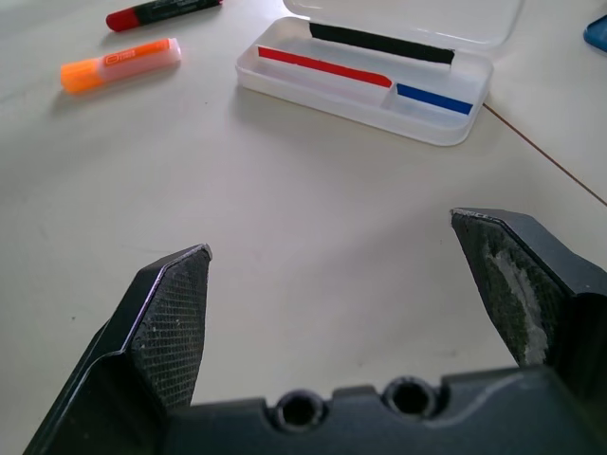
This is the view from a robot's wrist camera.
distance from camera to the point at x=307, y=150? In mm, please.
=> 271 millimeters.
In terms of depth, which comes first from the camera: the point at x=165, y=291 or the point at x=405, y=101?
=> The point at x=165, y=291.
What's the depth to the point at x=294, y=188? In mm, please.
=> 253 millimeters.
ok so the point at x=180, y=75 and the point at x=430, y=129, which one is further away from the camera in this shot
=> The point at x=180, y=75.
